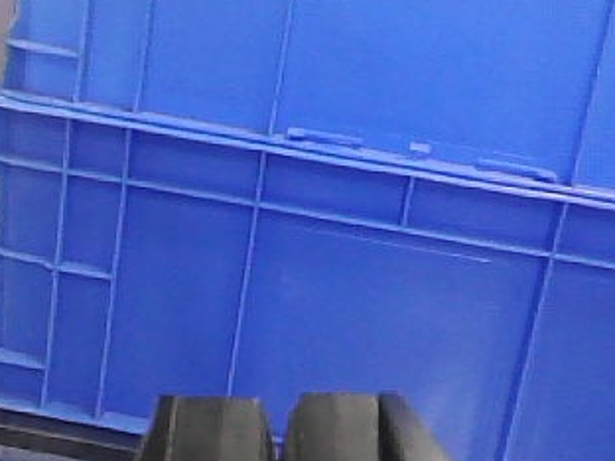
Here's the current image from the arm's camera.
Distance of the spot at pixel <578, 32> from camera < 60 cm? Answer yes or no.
Yes
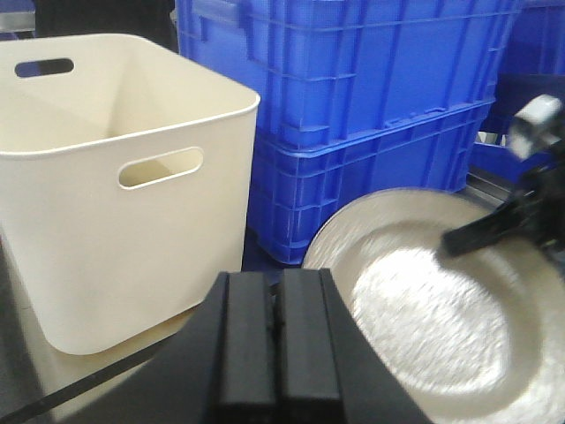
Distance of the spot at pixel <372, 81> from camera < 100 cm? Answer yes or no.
Yes
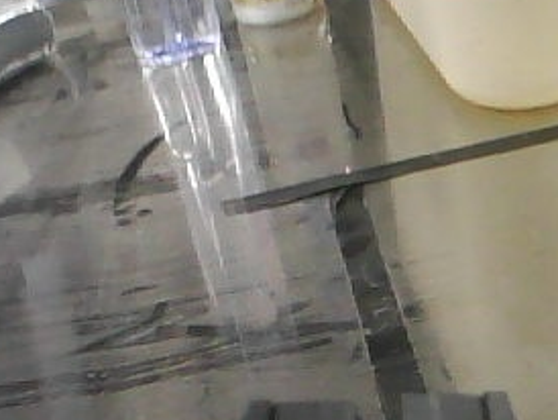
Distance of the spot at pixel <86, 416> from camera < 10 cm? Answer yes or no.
No
